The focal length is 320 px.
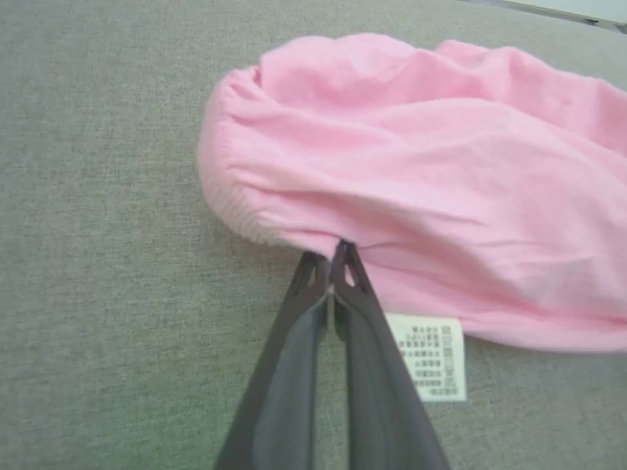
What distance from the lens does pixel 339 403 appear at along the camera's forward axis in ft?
0.39

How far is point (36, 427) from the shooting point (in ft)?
0.33

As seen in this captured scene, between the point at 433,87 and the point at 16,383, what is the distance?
0.647ft

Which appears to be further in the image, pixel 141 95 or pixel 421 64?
pixel 141 95

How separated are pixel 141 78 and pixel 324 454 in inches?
7.66

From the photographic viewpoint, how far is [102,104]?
153 mm

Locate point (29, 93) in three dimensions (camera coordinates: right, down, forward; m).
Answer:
(-0.140, -0.070, 0.149)

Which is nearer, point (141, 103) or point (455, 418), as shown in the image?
point (455, 418)

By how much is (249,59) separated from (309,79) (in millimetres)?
88

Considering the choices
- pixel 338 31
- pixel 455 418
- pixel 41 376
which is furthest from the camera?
pixel 338 31

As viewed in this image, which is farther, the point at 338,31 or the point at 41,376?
the point at 338,31

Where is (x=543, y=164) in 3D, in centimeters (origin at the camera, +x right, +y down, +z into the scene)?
(8.1, -2.5, 10.8)

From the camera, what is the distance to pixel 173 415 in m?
0.11

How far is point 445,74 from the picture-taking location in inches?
5.52

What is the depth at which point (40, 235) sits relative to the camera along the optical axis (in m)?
0.12

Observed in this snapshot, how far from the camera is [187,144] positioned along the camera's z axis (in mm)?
151

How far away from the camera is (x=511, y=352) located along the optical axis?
0.464ft

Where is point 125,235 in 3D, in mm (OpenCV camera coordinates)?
(-76, 0, 129)

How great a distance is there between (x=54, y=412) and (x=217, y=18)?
22.4cm

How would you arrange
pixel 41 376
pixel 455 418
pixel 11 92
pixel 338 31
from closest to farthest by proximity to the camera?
pixel 41 376
pixel 455 418
pixel 11 92
pixel 338 31

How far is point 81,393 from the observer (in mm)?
106

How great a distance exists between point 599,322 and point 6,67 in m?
0.30

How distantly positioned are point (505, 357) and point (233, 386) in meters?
0.12
